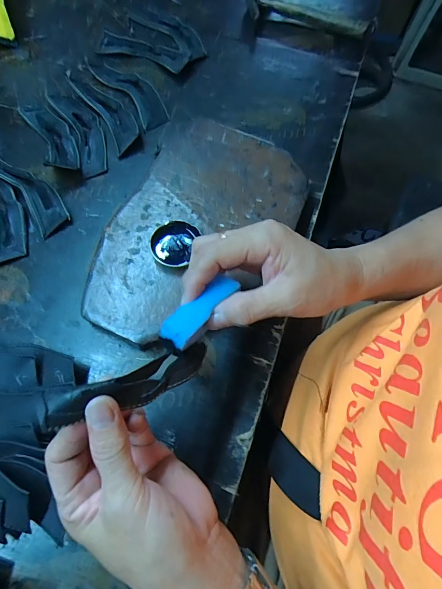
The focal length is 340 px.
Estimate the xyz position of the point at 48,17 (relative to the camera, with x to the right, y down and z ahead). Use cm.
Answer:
(-27.1, -43.5, 53.1)

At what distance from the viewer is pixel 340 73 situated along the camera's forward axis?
45.7cm

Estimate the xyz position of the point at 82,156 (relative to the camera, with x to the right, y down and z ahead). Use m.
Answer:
(-0.166, -0.166, 0.405)

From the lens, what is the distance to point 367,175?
133.3 centimetres

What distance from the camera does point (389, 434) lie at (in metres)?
0.206

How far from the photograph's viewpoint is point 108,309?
1.003 feet

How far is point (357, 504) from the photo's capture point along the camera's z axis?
0.214 m

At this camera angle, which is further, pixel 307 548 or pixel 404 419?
pixel 307 548

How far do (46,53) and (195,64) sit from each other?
225 millimetres

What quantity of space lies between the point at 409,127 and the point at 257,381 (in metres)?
1.494

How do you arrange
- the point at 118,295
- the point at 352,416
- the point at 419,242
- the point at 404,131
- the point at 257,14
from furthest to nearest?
the point at 404,131
the point at 257,14
the point at 118,295
the point at 419,242
the point at 352,416

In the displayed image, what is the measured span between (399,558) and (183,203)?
0.321m

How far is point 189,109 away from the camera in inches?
17.51

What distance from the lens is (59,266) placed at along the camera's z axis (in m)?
0.348

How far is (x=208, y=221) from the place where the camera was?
1.139ft

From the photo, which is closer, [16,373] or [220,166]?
[16,373]

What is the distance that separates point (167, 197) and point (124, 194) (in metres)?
0.058

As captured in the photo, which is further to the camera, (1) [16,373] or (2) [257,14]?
(2) [257,14]

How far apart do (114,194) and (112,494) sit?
1.012 ft

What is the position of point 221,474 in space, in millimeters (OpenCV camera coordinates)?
(0, 143, 269)

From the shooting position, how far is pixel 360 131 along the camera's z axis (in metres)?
1.383

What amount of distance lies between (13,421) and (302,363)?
0.260 meters

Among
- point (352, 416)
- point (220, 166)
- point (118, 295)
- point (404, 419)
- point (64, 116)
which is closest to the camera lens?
point (404, 419)
